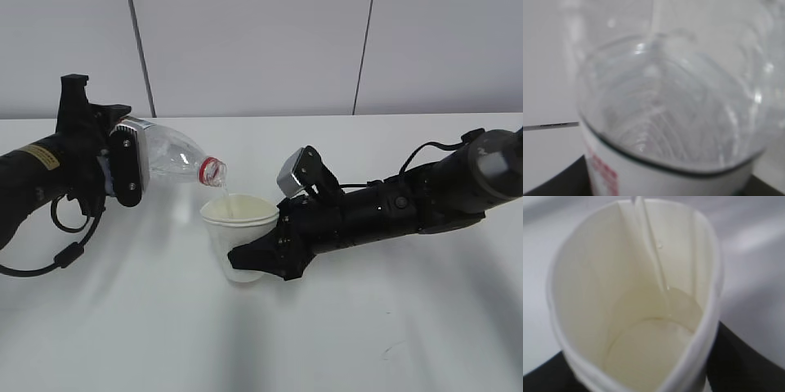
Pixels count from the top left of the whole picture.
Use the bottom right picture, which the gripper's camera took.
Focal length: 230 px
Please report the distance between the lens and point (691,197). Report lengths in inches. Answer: 11.7
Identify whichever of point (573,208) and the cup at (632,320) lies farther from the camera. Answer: point (573,208)
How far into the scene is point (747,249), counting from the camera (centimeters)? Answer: 22.0
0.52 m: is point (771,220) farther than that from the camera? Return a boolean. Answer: false
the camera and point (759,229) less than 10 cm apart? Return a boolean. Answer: false
